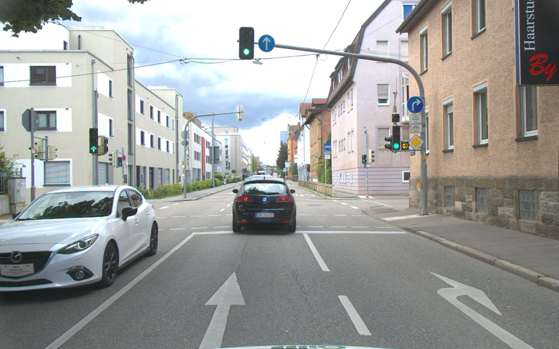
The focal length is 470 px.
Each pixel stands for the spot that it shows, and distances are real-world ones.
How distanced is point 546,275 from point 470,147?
7588 mm

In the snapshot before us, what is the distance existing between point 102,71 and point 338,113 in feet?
62.2

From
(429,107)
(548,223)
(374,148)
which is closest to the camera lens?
(548,223)

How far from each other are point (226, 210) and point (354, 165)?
15150 mm

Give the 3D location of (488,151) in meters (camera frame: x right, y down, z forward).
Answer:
(5.58, -0.52, 12.86)

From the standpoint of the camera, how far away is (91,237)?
21.9ft

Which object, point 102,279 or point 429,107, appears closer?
point 102,279

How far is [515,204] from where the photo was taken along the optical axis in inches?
451

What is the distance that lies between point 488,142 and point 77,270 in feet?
35.0

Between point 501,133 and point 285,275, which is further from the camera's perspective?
point 501,133

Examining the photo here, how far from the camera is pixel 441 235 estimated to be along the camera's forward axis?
11307 mm

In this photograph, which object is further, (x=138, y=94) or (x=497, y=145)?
(x=138, y=94)

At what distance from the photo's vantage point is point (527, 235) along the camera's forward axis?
412 inches

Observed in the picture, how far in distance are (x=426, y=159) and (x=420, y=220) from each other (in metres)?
3.43

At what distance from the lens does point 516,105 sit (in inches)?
447

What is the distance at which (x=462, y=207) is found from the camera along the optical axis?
14.5 metres

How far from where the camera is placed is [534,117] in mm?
11317

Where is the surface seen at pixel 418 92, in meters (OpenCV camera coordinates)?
(5.39, -3.04, 18.86)

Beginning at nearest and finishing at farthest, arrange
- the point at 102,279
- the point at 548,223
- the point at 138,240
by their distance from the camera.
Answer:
the point at 102,279 < the point at 138,240 < the point at 548,223

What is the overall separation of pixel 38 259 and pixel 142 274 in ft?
5.43

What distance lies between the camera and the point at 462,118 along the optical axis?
47.6ft

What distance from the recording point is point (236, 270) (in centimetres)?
761

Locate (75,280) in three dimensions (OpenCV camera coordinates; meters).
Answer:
(-2.84, 1.42, 6.42)
